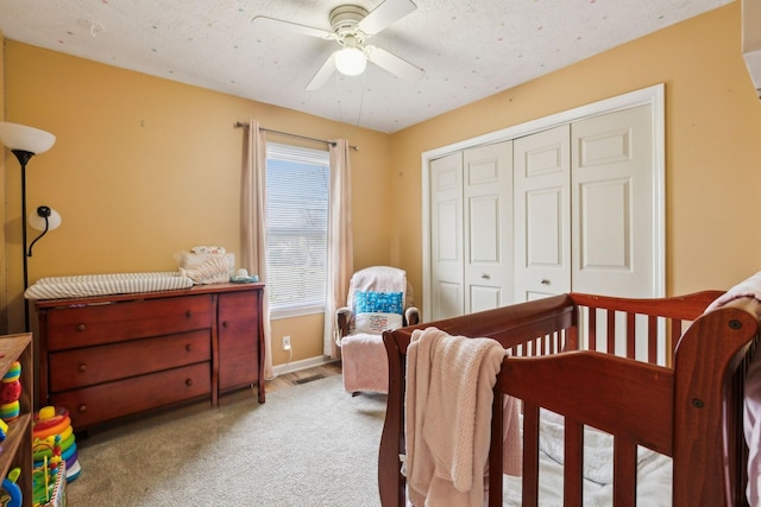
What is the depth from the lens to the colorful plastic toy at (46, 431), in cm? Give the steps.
Edge pixels: (53, 406), (68, 482)
Physical size across the line of sight ≈ 36.8 cm
Size in pixels = √((68 - 53)² + (482 - 406)²) = 77 px
Focal length ≈ 350 px
Distance = focal length × physical size / size in pixels = 350 × 36.8 / 77 = 167.3 cm
